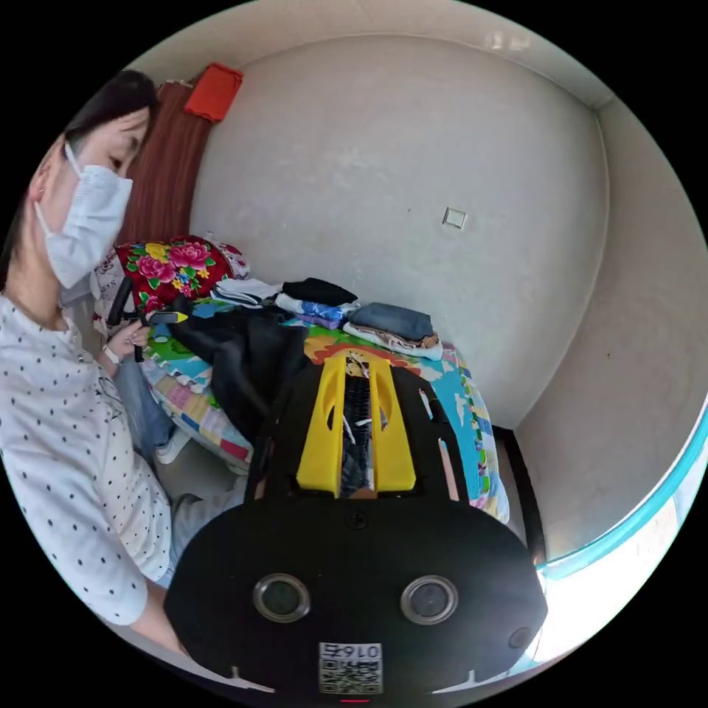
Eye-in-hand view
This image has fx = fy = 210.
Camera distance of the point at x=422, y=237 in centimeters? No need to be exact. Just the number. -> 118
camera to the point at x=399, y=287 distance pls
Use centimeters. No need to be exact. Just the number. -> 138
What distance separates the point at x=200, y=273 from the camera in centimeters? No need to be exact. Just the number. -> 116
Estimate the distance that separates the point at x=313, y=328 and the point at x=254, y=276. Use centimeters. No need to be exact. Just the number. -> 92
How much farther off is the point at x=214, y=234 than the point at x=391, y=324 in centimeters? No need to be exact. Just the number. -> 36
